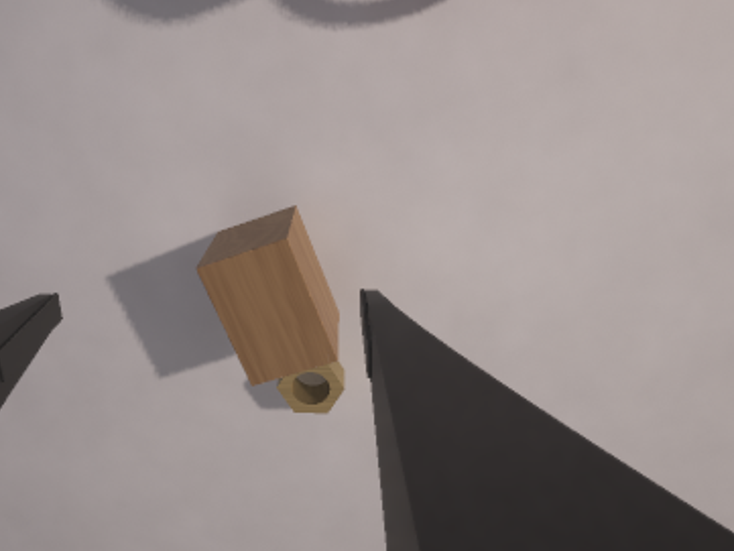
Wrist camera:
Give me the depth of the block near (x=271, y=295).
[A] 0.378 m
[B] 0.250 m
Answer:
[B] 0.250 m
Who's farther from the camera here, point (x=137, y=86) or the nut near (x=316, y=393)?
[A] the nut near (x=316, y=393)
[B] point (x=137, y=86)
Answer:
[A] the nut near (x=316, y=393)
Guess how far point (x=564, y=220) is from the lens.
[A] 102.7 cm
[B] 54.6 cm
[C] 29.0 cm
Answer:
[C] 29.0 cm
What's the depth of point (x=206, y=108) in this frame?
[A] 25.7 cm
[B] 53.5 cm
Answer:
[A] 25.7 cm
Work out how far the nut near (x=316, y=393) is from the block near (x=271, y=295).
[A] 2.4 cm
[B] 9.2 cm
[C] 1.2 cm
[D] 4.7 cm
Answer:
[B] 9.2 cm
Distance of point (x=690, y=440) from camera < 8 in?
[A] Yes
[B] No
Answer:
[B] No
